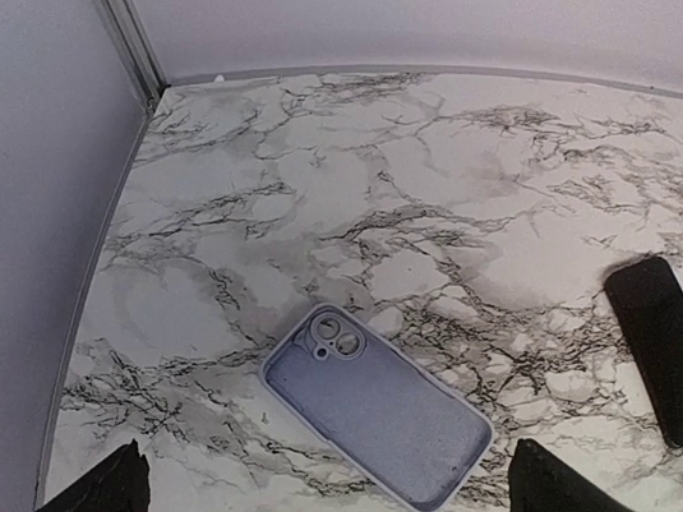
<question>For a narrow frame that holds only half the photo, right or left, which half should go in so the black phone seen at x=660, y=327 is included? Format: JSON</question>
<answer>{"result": "right"}</answer>
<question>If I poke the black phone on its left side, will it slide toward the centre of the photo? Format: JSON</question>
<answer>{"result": "no"}</answer>
